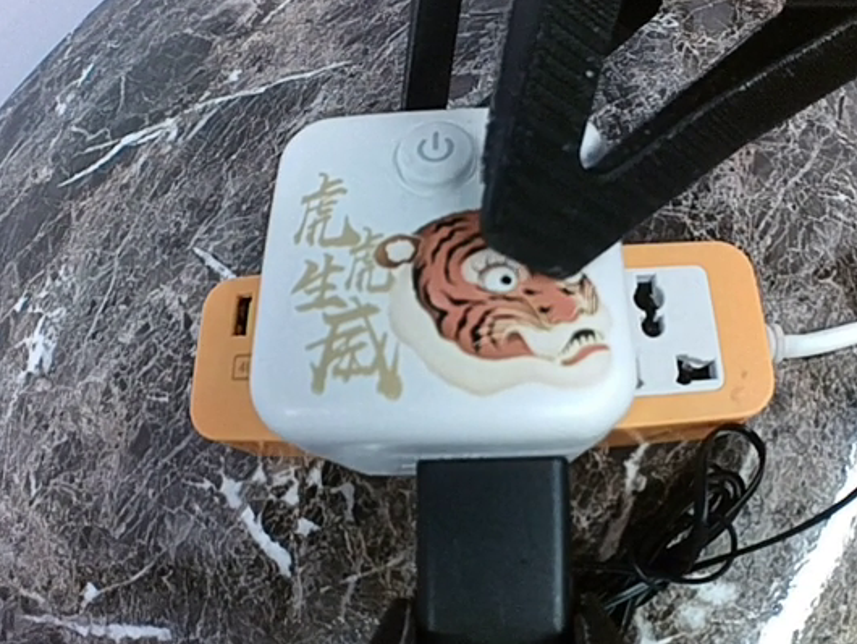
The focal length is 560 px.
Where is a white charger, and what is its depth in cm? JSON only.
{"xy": [409, 343], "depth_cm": 7.4}
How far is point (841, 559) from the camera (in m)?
0.134
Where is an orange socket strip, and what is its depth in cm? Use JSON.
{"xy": [227, 419], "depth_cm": 13.7}
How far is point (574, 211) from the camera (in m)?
0.068
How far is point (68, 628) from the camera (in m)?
0.148
